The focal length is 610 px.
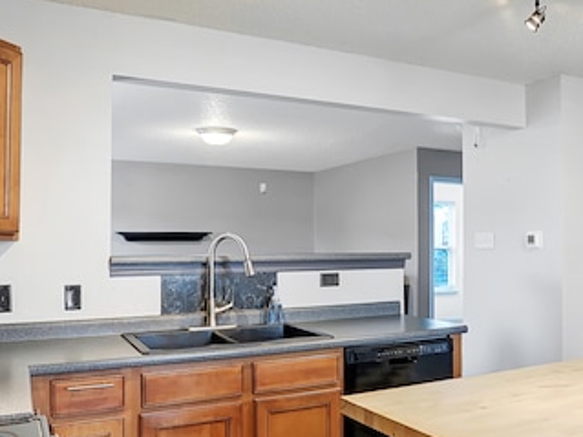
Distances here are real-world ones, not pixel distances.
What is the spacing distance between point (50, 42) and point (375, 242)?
15.6 ft

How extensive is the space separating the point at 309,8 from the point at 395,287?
1540mm

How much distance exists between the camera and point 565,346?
3.53 meters

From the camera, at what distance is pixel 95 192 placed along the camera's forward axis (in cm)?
278

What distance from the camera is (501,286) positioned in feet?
13.1

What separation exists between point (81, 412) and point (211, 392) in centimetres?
44

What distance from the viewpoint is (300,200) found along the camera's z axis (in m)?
8.20

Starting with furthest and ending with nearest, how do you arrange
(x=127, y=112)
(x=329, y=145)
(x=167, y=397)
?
(x=329, y=145) > (x=127, y=112) > (x=167, y=397)

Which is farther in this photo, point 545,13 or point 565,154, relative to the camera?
point 565,154

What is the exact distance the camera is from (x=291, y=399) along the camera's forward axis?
8.05ft

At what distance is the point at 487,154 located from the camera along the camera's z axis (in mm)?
4161

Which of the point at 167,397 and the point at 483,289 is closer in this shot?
the point at 167,397

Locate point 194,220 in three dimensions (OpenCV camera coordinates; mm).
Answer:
(-1116, 37, 7590)

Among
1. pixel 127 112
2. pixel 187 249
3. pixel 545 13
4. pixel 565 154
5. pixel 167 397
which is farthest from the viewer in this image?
pixel 187 249

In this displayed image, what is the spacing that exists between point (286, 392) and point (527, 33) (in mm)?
2044

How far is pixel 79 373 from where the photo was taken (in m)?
2.17

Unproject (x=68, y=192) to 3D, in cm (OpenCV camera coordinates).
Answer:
(-91, -10, 274)

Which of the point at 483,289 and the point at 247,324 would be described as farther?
the point at 483,289

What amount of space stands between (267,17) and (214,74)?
1.24ft

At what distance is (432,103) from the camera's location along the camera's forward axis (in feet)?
11.5

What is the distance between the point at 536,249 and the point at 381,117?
177 centimetres

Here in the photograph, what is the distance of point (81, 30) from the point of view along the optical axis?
2802mm

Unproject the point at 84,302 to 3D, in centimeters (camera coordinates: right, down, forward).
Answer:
(-86, 36, 274)
